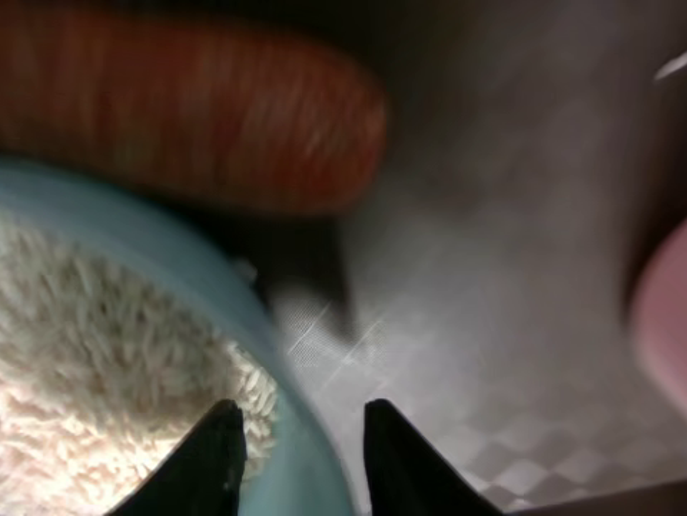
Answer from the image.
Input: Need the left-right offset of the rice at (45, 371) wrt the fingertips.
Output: left 5.0 centimeters
